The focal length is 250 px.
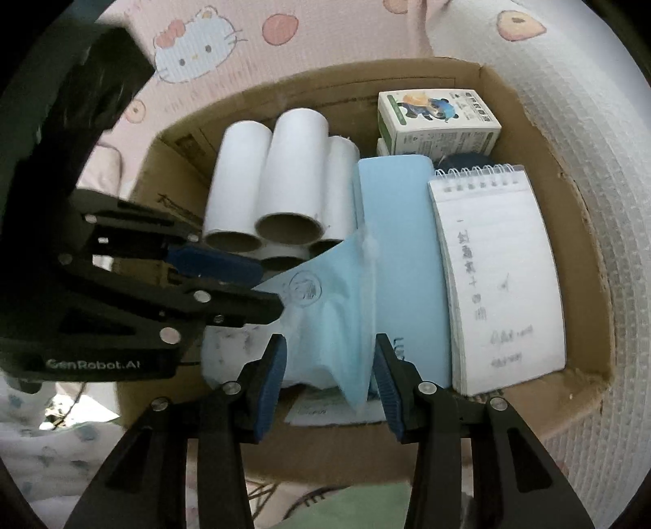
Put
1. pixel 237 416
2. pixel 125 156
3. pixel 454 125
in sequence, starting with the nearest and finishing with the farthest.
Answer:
pixel 237 416 < pixel 454 125 < pixel 125 156

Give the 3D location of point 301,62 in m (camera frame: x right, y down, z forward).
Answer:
(-0.042, -0.357, 0.305)

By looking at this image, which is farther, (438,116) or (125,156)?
(125,156)

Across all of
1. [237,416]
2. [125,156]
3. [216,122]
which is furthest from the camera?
[125,156]

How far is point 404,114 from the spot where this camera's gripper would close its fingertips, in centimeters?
15.5

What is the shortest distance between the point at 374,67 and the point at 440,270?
154 millimetres

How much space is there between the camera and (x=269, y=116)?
170 millimetres

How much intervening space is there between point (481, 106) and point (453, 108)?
2.7cm

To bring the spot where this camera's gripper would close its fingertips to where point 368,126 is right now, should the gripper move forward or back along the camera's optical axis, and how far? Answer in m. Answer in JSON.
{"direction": "forward", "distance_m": 0.057}

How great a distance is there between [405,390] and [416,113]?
16.5 centimetres

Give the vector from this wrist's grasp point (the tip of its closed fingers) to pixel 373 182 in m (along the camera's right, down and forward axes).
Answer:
(0.029, -0.094, 0.019)

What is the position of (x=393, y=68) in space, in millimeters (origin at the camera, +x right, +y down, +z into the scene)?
(51, -155, 135)

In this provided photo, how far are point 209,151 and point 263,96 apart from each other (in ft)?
0.25

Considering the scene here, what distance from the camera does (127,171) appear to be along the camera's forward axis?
42.3 centimetres

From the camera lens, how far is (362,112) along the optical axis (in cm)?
17.3

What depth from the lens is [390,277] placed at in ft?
0.43

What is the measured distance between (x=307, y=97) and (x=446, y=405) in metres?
0.21

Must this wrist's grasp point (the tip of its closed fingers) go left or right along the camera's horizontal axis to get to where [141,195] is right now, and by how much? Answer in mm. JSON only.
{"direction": "left", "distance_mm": 151}

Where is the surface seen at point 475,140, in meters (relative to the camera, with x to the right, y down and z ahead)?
(0.107, -0.096, 0.137)

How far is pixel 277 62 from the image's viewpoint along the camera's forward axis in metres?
0.31

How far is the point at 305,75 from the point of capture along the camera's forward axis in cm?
14.2

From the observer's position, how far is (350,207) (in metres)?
0.16

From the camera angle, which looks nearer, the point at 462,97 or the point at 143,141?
the point at 462,97

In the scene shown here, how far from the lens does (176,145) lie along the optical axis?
17.9 cm

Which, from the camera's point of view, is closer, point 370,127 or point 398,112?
point 398,112

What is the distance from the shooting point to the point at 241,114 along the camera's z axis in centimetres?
16.5

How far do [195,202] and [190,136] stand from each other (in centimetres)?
6.6
